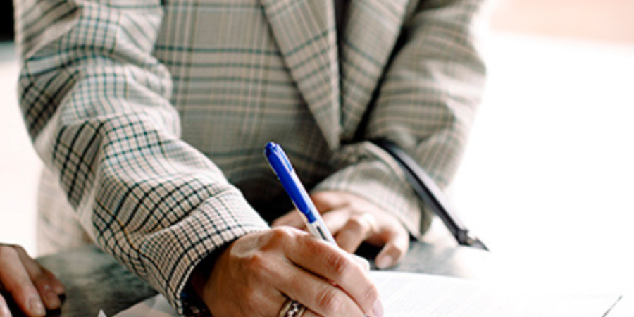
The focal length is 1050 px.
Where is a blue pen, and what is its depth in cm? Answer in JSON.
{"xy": [296, 191], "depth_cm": 73.8}
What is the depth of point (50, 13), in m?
0.956
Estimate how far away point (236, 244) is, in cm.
79.7
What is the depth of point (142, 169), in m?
0.870
